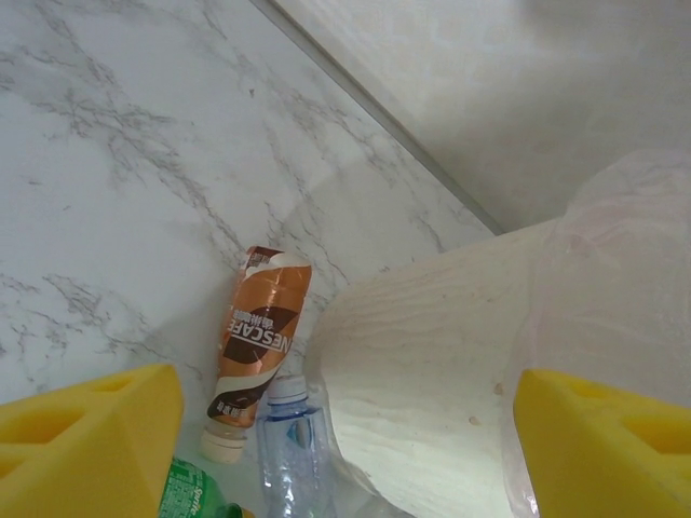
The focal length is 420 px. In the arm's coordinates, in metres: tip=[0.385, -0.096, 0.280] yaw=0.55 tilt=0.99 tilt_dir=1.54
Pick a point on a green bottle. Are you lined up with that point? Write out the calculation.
Green bottle: pixel (192, 495)
Spot straight below the gripper: (107, 369)
Gap right in the image ≈ 0.050 m
Gap up in the image ≈ -0.076 m
Image right, in the arm's axes = (cos(yaw), sin(yaw)) = (cos(0.55), sin(0.55)) = (0.853, 0.523)
Image up, in the arm's axes = (-sin(yaw), cos(yaw)) = (-0.523, 0.853)
Move = gap right * image right + gap up * image up = 0.050 * (0.853, 0.523) + (-0.076) * (-0.523, 0.853) = (0.082, -0.039) m
Target = tip + move = (0.385, -0.096) + (0.082, -0.039) = (0.467, -0.135) m
Distance to move = sqrt(0.082^2 + (-0.039)^2) = 0.091 m
Lined up (within 0.02 m)? 0.091 >= 0.02, so no
